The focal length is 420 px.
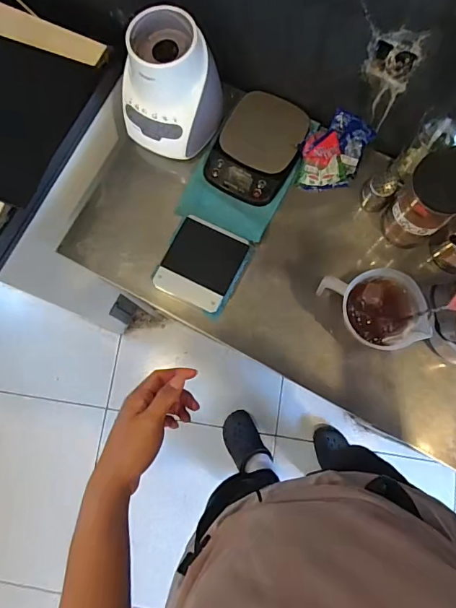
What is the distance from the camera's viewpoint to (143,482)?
1.353 metres

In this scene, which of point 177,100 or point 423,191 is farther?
point 177,100

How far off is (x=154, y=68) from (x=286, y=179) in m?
0.291

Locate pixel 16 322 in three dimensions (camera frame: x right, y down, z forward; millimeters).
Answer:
(-758, 66, 1518)

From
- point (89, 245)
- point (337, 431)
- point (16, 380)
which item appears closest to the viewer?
point (89, 245)

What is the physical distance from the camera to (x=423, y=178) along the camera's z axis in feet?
1.936

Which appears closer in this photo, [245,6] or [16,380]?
[245,6]

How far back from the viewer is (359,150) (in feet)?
2.506

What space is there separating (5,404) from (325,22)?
1.502m

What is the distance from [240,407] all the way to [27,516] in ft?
3.032

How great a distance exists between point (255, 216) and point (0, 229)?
1.483 ft

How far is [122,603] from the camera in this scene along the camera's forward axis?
39.7 cm

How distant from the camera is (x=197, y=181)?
31.51 inches

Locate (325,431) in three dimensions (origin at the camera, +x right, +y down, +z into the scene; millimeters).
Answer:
(318, 414, 1380)

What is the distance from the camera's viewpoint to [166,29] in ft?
2.197

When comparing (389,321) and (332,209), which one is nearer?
(389,321)

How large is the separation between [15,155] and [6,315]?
22.66 inches

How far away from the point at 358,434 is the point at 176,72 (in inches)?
44.87

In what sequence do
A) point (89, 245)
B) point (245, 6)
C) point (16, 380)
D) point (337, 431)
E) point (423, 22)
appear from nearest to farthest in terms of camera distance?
point (423, 22) → point (245, 6) → point (89, 245) → point (337, 431) → point (16, 380)

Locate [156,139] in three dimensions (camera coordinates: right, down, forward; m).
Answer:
(-0.129, -0.296, 0.762)

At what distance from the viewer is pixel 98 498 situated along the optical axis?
0.411m

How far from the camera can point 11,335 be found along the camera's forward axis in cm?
152.3

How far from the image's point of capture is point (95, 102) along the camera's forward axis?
0.834m
